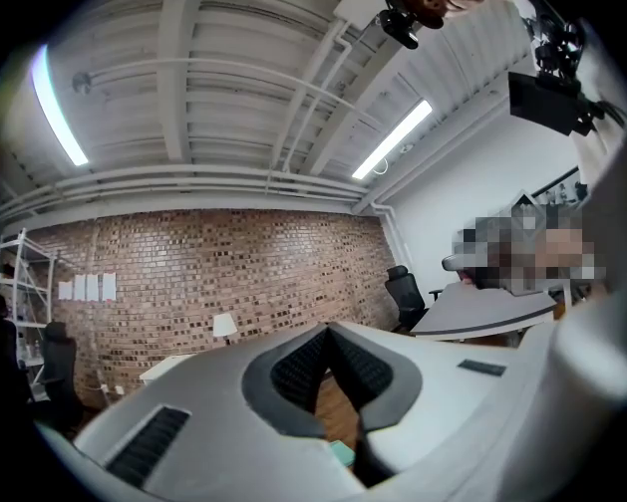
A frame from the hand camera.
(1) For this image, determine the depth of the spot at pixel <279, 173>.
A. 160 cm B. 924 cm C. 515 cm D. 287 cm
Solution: A
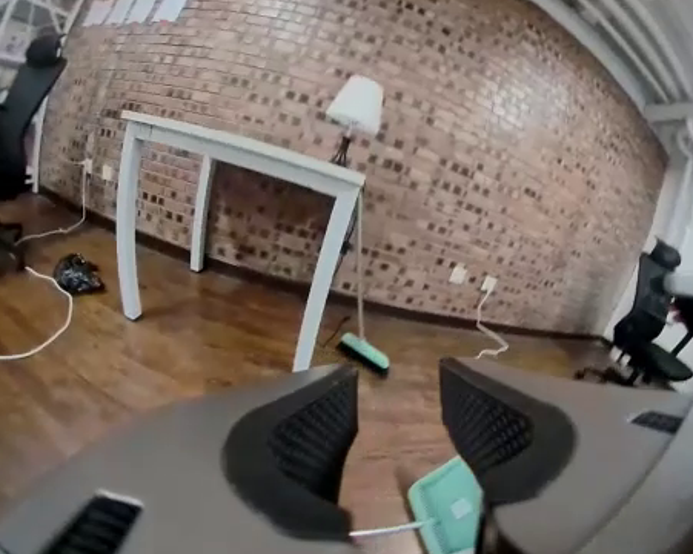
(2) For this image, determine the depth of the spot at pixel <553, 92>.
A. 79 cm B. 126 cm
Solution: A
